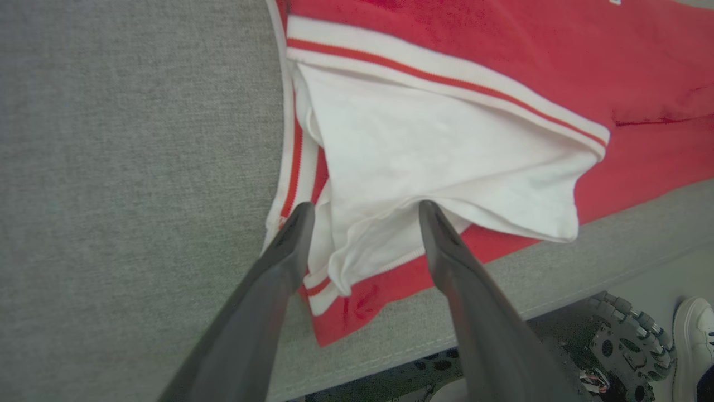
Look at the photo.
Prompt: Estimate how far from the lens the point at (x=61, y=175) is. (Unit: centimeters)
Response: 10.4 centimeters or so.

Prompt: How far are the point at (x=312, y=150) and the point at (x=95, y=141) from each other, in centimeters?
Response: It comes to 8.9 centimeters.

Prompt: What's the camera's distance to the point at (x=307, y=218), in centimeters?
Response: Roughly 9.5 centimeters.

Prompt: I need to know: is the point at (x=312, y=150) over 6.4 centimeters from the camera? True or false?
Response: True

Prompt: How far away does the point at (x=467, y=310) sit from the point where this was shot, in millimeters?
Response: Roughly 67 millimeters from the viewpoint.

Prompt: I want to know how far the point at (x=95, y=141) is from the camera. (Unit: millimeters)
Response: 107 millimeters from the camera.

